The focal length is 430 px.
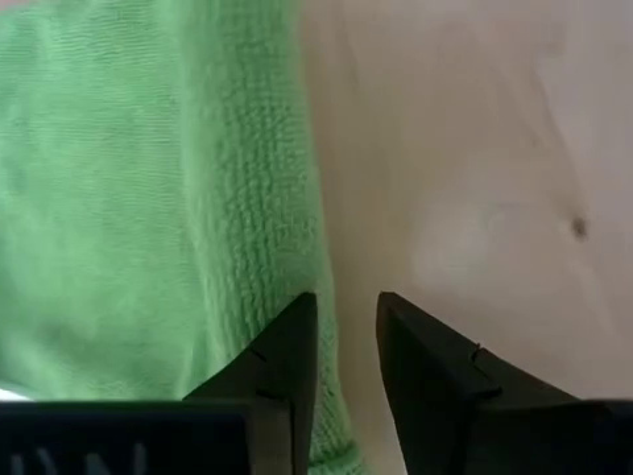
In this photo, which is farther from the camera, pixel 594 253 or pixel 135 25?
pixel 135 25

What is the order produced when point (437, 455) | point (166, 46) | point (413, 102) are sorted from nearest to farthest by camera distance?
1. point (437, 455)
2. point (413, 102)
3. point (166, 46)

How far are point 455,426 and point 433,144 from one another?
0.087 m

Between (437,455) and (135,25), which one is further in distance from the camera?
(135,25)

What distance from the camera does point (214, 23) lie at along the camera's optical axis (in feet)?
0.359

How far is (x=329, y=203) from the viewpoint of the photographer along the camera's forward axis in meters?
0.141

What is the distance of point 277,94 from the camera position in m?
0.110

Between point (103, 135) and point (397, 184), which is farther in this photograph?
point (103, 135)

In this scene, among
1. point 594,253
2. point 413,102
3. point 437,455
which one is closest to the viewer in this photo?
point 437,455

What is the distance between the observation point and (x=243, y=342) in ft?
0.362

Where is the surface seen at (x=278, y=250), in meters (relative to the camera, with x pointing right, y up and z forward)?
(-0.010, -0.003, 0.108)

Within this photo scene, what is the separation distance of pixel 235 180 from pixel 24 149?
0.455ft

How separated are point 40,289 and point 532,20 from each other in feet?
0.677

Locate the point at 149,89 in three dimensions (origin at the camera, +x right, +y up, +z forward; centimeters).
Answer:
(-6.3, 5.6, 16.0)

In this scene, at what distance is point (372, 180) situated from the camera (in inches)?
5.30

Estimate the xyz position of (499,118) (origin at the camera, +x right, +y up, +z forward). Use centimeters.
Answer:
(5.0, 3.3, 11.9)

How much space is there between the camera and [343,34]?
140 mm

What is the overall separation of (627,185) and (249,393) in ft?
0.340

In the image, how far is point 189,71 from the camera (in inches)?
4.49

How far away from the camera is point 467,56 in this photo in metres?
0.123

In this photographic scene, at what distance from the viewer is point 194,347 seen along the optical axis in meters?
0.147

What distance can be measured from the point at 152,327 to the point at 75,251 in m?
0.051
